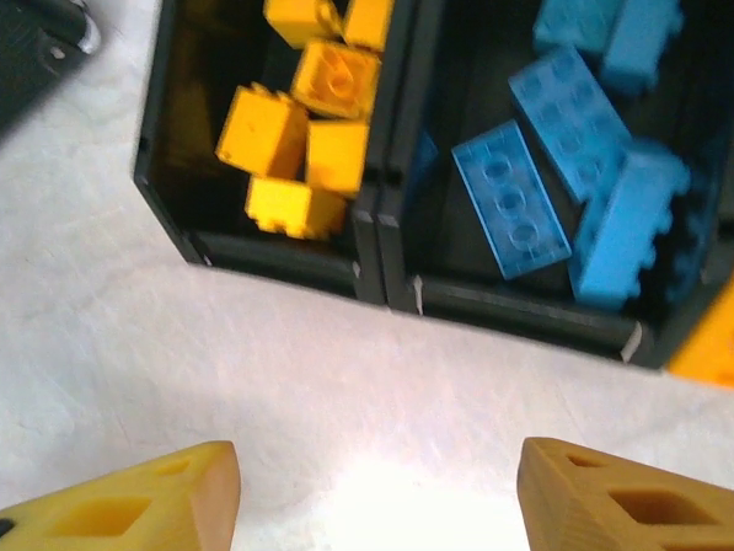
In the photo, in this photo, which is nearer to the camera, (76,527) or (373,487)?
(76,527)

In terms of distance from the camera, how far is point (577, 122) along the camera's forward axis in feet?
0.709

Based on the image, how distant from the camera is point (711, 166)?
0.163m

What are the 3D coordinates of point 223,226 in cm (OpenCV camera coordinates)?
(-8.3, -2.8, 28.0)

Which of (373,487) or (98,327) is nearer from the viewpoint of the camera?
(373,487)

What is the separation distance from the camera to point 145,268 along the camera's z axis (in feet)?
1.047

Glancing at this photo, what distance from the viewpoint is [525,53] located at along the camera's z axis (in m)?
0.241

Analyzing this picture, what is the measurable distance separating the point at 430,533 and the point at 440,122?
21.3cm

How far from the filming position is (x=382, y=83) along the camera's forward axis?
18.6 cm

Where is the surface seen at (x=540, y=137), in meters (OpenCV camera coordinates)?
(0.080, -0.064, 0.222)

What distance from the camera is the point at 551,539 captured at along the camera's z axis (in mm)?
78

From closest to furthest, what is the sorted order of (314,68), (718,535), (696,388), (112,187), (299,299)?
(718,535)
(696,388)
(314,68)
(299,299)
(112,187)

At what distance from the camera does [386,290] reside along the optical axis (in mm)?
218

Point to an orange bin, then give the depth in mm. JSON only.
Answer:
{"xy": [732, 332], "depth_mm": 166}

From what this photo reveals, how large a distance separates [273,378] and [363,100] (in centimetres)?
16.6

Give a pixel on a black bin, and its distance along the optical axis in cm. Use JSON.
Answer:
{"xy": [166, 172], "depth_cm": 23.2}

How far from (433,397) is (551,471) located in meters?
0.186

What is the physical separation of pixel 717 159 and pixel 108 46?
1.169 ft

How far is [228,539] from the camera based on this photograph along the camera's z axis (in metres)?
0.088
